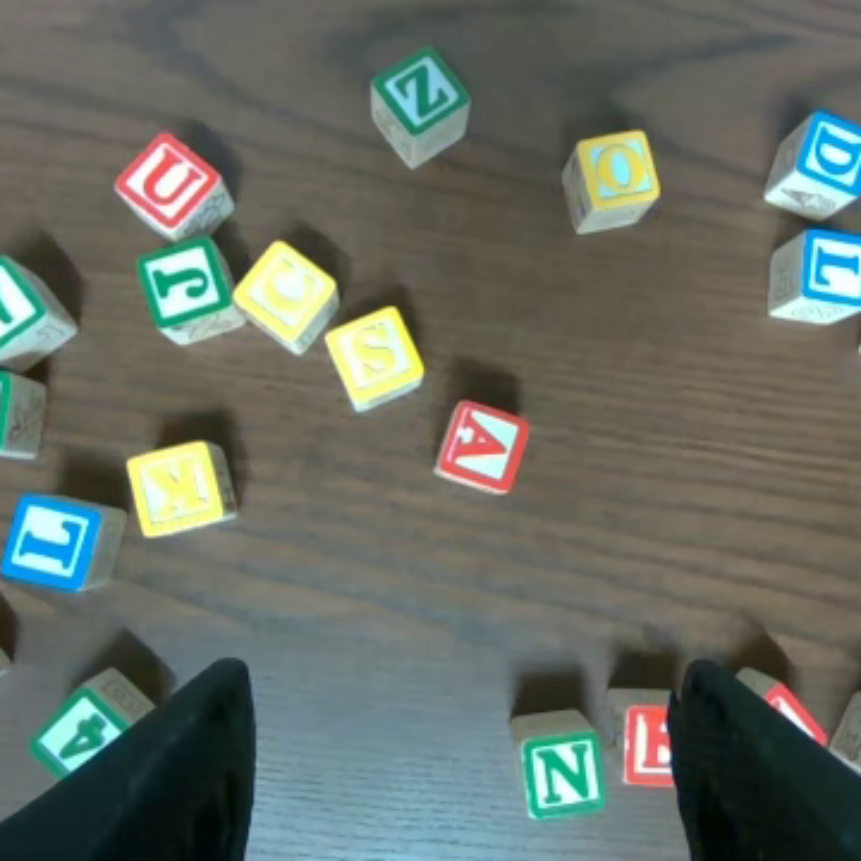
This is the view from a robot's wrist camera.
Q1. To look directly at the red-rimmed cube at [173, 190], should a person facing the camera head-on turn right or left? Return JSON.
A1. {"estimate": "right"}

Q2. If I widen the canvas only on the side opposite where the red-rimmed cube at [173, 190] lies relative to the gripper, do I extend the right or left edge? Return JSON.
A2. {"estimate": "right"}

